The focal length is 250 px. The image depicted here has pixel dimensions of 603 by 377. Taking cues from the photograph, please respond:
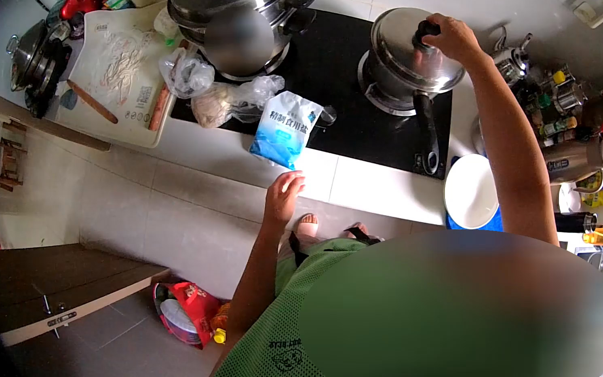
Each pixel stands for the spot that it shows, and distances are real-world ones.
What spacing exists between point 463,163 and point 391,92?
9.64 inches

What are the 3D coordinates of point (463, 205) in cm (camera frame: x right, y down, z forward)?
(38.6, 5.0, 50.8)

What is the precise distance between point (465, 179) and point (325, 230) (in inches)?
35.28

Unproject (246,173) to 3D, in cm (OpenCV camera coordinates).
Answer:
(-13.0, -3.3, 57.5)

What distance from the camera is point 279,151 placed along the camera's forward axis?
52.6cm

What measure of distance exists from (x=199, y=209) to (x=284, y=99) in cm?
106.2

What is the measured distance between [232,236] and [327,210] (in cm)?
55.5

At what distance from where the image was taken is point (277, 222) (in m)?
0.43

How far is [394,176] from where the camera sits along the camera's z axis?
0.55 metres

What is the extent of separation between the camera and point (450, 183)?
48.7 centimetres

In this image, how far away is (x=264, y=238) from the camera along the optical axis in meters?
0.42

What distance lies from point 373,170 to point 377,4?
511 mm

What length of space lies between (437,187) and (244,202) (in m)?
1.00

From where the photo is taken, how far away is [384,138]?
71.6cm

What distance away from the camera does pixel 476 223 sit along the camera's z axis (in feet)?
1.70

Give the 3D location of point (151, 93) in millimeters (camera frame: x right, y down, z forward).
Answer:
(-447, -257, 589)

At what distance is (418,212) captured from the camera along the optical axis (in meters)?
0.54

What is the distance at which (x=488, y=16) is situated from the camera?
44.7cm
